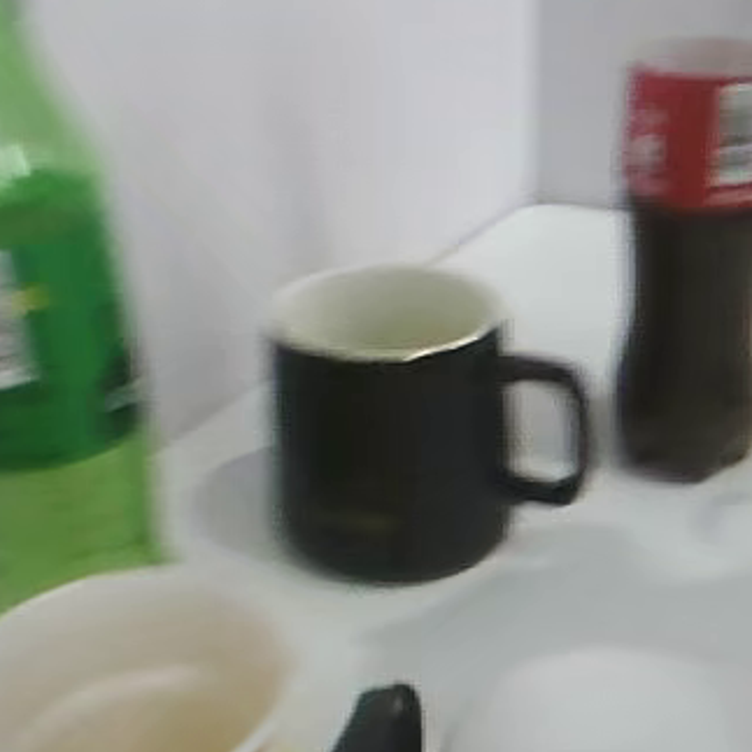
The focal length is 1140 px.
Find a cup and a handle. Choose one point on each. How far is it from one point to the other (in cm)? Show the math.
Cup: at (399, 483), depth ≈ 37.1 cm
Handle: at (564, 492), depth ≈ 38.9 cm
Difference across the image ≈ 5.6 cm
Depth difference = 38.9 - 37.1 = 1.8 cm
Total distance = √(difference across the image² + depth difference²) = √(5.6² + 1.8²) = 5.9 cm
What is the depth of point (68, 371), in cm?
27.3
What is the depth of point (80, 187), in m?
0.265
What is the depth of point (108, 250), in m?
0.275
